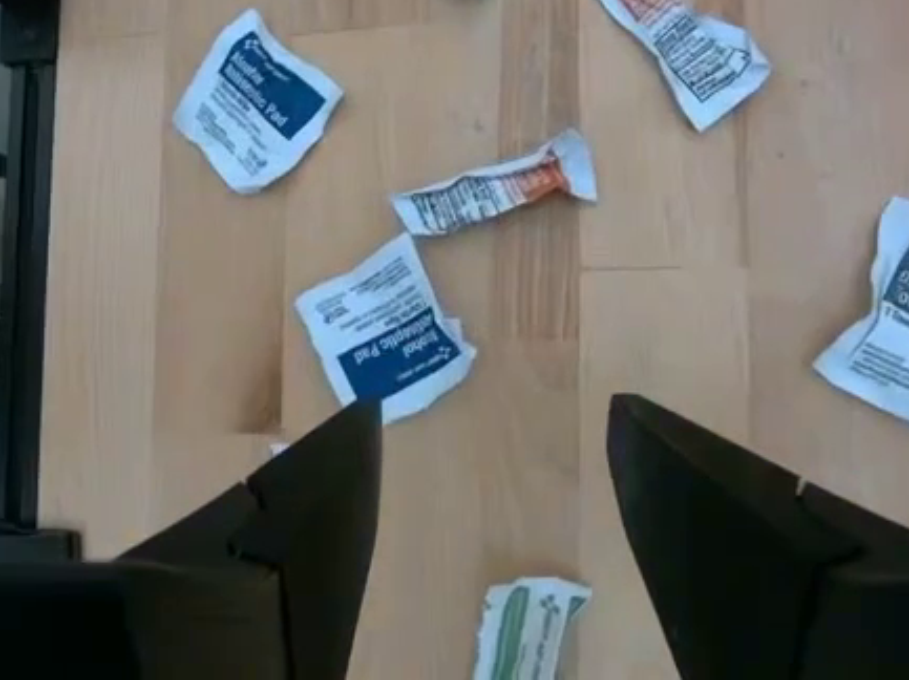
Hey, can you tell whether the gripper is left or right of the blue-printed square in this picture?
right

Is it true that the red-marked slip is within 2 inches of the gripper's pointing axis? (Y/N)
Y.

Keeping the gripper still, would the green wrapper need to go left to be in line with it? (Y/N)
Y.

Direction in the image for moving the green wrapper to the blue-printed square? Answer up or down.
up

